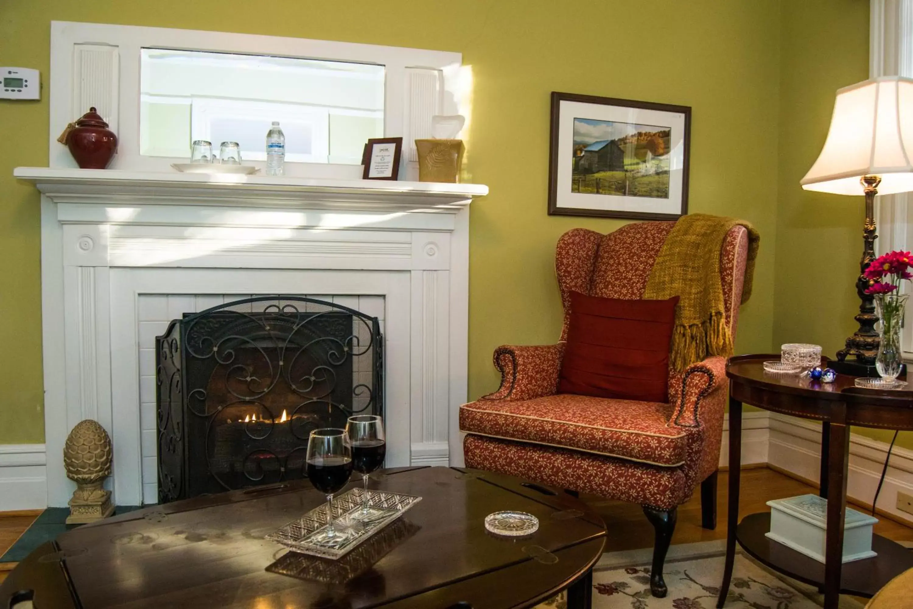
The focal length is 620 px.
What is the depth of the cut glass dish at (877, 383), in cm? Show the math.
Opposite edges: (854, 381), (907, 384)
True span ≈ 13.4 cm
Span in the image = √((907 - 854)² + (384 - 381)²) = 53 px
Depth = focal length × true span / span in the image = 620 × 13.4 / 53 = 156.8 cm
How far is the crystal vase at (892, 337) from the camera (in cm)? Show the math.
Opposite edges: (891, 292), (891, 382)
True span ≈ 23.2 cm
Span in the image = 382 - 292 = 90 px
Depth = focal length × true span / span in the image = 620 × 23.2 / 90 = 159.8 cm
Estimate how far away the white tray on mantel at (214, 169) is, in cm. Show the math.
Opposite edges: (172, 166), (258, 169)
True span ≈ 32.7 cm
Span in the image = √((258 - 172)² + (169 - 166)²) = 86 px
Depth = focal length × true span / span in the image = 620 × 32.7 / 86 = 235.7 cm
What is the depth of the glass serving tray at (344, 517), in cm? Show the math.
Opposite edges: (265, 537), (422, 498)
True span ≈ 28.9 cm
Span in the image = √((422 - 265)² + (537 - 498)²) = 162 px
Depth = focal length × true span / span in the image = 620 × 28.9 / 162 = 110.6 cm
